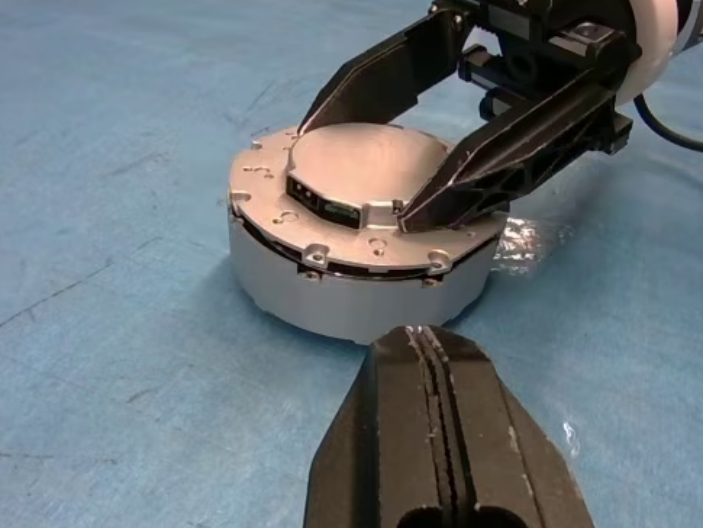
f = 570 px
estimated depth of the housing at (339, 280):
0.166 metres
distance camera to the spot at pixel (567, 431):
0.165 metres
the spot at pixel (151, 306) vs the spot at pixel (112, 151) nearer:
the spot at pixel (151, 306)
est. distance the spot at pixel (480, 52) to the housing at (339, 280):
0.122 metres
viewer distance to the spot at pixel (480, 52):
0.229 metres
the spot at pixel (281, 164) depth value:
0.202 metres
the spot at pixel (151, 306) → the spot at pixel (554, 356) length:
0.137 metres
